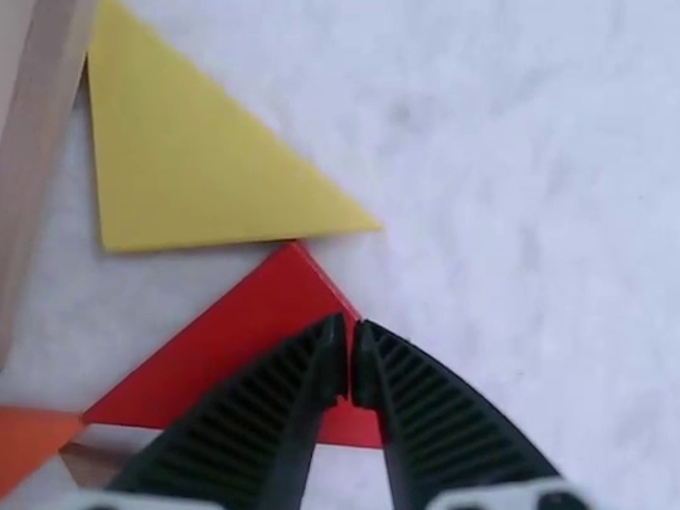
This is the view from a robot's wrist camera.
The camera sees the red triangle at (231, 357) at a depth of 0.145m.
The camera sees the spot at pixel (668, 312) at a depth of 0.142m.
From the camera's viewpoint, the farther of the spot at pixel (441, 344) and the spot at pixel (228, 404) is the spot at pixel (441, 344).
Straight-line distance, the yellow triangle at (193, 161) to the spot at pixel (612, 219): 0.107m.
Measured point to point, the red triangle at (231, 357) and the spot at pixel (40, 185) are 0.064m apart.
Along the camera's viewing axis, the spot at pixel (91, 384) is 0.152m out.
